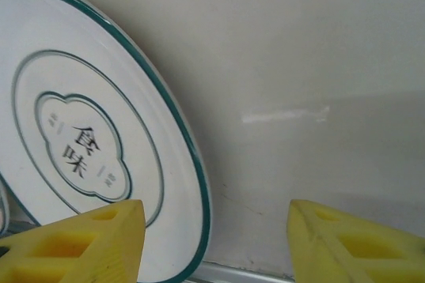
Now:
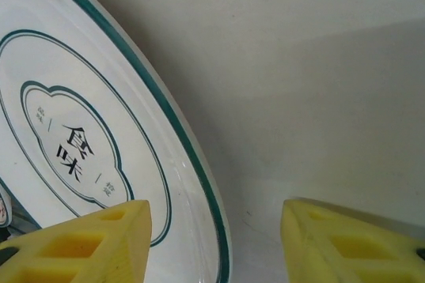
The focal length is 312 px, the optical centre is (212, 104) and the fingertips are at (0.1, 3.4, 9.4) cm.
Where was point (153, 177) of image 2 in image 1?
[150, 166]
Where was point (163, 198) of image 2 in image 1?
[157, 181]
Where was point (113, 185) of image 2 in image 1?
[115, 175]
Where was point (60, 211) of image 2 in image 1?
[60, 208]
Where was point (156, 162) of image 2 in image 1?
[155, 150]
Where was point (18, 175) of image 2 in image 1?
[22, 180]
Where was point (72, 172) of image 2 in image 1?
[76, 170]
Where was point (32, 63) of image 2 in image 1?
[51, 76]
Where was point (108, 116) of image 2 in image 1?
[115, 116]
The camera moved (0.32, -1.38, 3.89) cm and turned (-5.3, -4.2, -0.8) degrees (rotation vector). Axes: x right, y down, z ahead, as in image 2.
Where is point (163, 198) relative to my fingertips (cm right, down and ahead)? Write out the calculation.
Same point in image 1: (157, 181)
Lens distortion: small
Corrected for the turn = (157, 181) rotated by (5.3, 4.2, 0.8) degrees = (180, 150)
Parallax in y = 150 − 198 = -48 px
Pixels from centre = 150 − 104 = 46 px
Depth = (focal length × move down − pixels from centre × move ahead) ÷ parallax = (312 × (-1.38) − 46 × 3.89) ÷ (-48) = (-430.56 − 178.94) ÷ (-48) = -609.5 ÷ (-48) = 12.7 cm
Right of the camera = (x − centre x) × depth ÷ focal length = (163 − 212) × 12.7 ÷ 312 = -2.0 cm
Down from the camera = (y − centre y) × depth ÷ focal length = (198 − 104) × 12.7 ÷ 312 = 3.8 cm
Offset = (right, down, depth) − fingertips = (-2.0, 3.8, 12.7) − (0.1, 3.4, 9.4) = (-2.1, 0.4, 3.3) cm
Would the fingertips close on that exact spot? no
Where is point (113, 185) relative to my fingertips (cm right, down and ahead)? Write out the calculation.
Same point in image 1: (115, 175)
Lens distortion: small
Corrected for the turn = (115, 175) rotated by (5.3, 4.2, 0.8) degrees = (140, 143)
Parallax in y = 143 − 185 = -42 px
Pixels from centre = 143 − 104 = 39 px
Depth = (focal length × move down − pixels from centre × move ahead) ÷ parallax = (312 × (-1.38) − 39 × 3.89) ÷ (-42) = (-430.56 − 151.71) ÷ (-42) = -582.27 ÷ (-42) = 13.9 cm
Right of the camera = (x − centre x) × depth ÷ focal length = (113 − 212) × 13.9 ÷ 312 = -4.4 cm
Down from the camera = (y − centre y) × depth ÷ focal length = (185 − 104) × 13.9 ÷ 312 = 3.6 cm
Offset = (right, down, depth) − fingertips = (-4.4, 3.6, 13.9) − (0.1, 3.4, 9.4) = (-4.5, 0.2, 4.5) cm
Would the fingertips close on that exact spot? no
